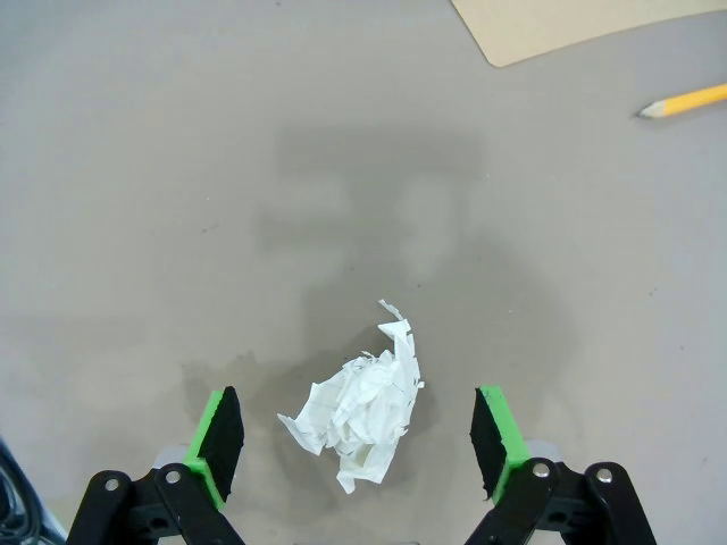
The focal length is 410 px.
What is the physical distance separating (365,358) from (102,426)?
0.141 meters

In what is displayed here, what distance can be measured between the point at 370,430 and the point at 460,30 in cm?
15.6

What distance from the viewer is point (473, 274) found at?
0.156 metres

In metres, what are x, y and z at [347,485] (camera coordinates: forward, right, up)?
(0.162, -0.008, -0.086)

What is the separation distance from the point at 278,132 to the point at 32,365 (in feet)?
0.586

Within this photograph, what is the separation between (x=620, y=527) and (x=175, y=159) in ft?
0.619

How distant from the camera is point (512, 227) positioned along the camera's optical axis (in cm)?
15.3

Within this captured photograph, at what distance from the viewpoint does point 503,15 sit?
0.140m

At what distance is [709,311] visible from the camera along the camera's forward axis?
0.155 meters

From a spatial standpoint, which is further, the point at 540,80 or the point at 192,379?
the point at 192,379

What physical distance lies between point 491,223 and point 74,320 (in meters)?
0.192

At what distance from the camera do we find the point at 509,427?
10.6cm

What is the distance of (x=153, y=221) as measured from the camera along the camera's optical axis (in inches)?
6.13

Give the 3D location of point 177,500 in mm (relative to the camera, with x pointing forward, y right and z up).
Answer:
(82, -44, -51)

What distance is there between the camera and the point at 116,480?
84mm

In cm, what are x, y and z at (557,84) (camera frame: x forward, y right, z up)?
(14.4, 7.9, 8.2)

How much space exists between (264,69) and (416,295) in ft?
0.356

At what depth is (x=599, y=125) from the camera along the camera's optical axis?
0.146 m

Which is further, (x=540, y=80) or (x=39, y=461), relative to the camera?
(x=39, y=461)

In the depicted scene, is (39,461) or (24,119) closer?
(24,119)

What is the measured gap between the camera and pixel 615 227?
151 millimetres
